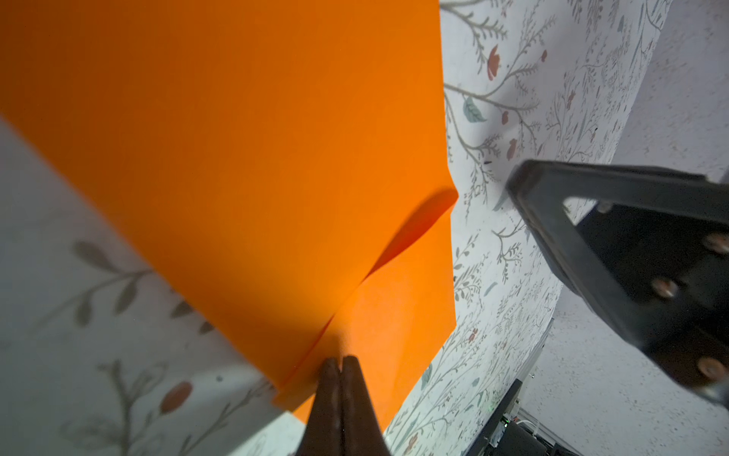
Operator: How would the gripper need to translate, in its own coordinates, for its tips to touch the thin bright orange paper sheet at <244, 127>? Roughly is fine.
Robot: left: 20 mm, then up: 81 mm, then back: 5 mm
